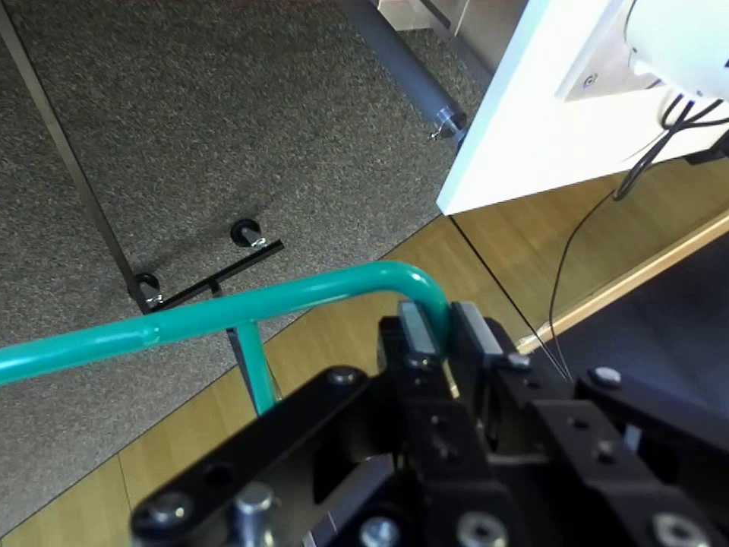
Comparing point column 185, row 363 and point column 643, row 201, the more distant object is point column 185, row 363.
Seen from the camera, point column 291, row 238 lies at a depth of 1.88 m.
Measured point to point, point column 293, row 329 and point column 185, row 363 are 0.50 m apart.
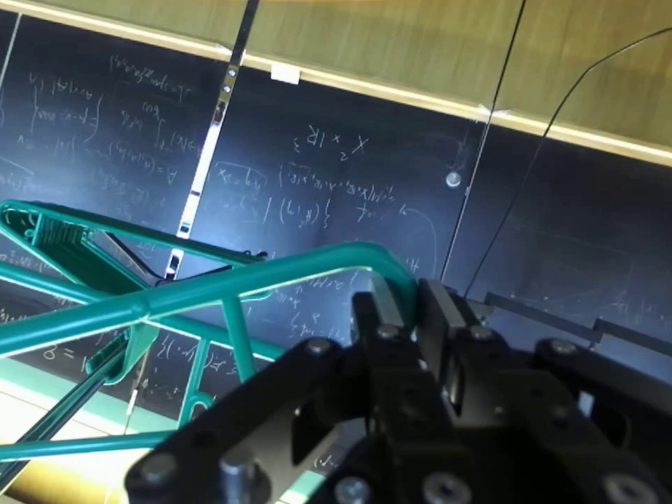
Seen from the camera, point column 611, row 95 lies at a depth of 1.82 m.
Measured point to point, point column 74, row 366 and point column 206, row 64 are 1.43 m apart.
